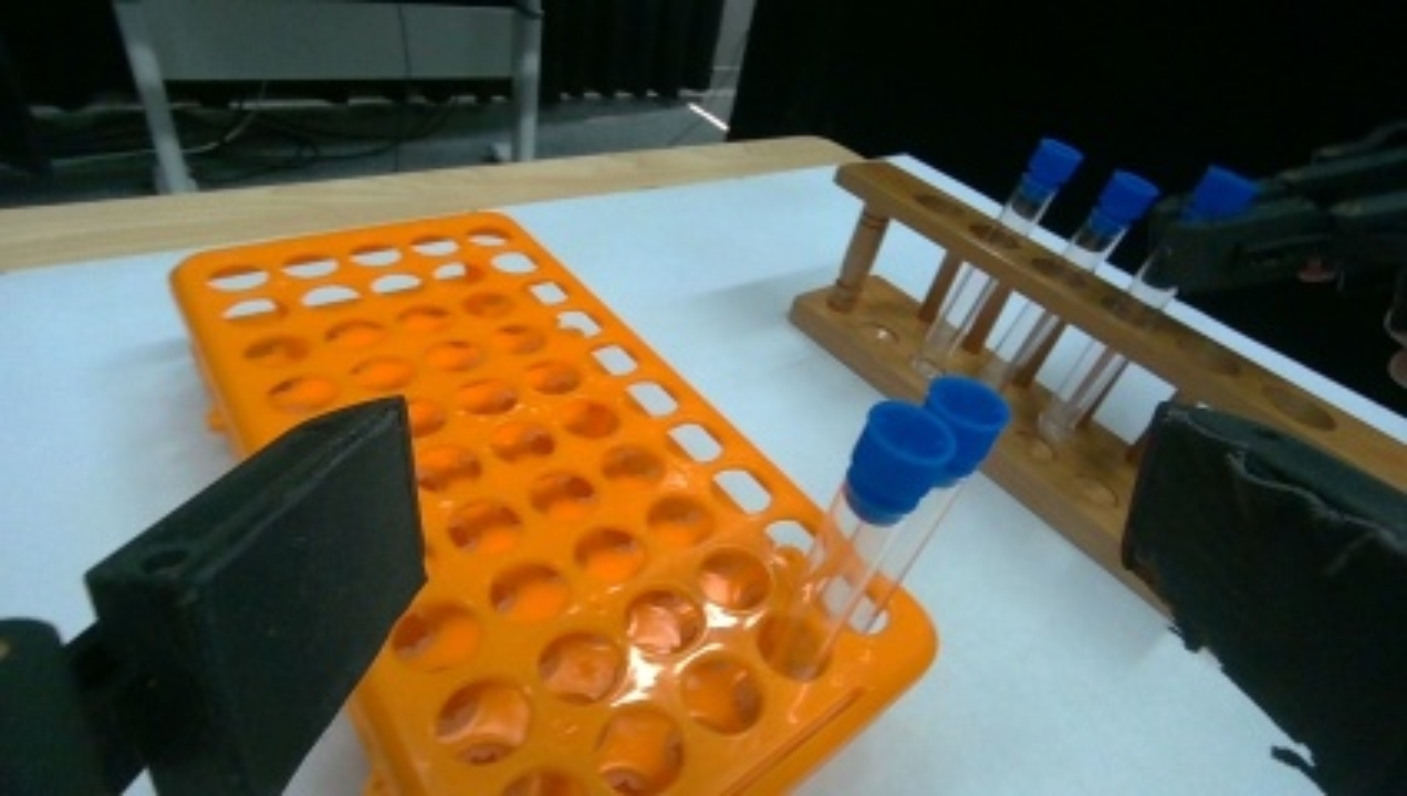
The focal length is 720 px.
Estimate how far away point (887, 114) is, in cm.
134.4
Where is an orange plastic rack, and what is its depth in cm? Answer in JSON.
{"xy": [572, 678], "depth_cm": 15.8}
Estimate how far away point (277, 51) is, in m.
1.427
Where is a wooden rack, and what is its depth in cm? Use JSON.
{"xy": [1073, 475], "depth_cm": 30.0}
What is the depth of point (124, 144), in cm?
164.2
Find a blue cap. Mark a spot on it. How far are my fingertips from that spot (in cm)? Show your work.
Where the fingertips would meet: pixel (765, 447), depth ≈ 11.4 cm
Blue cap: pixel (907, 446), depth ≈ 12.9 cm
Ahead = object depth − fingertip depth = 12.9 − 11.4 = 1.5 cm
Right of the fingertips ≈ 2.7 cm
Down from the fingertips ≈ 0.1 cm
Distance = √(ahead² + right² + down²) = √(1.5² + 2.7² + 0.1²) = 3.1 cm
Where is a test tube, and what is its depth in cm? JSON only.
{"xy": [1222, 190], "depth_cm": 23.7}
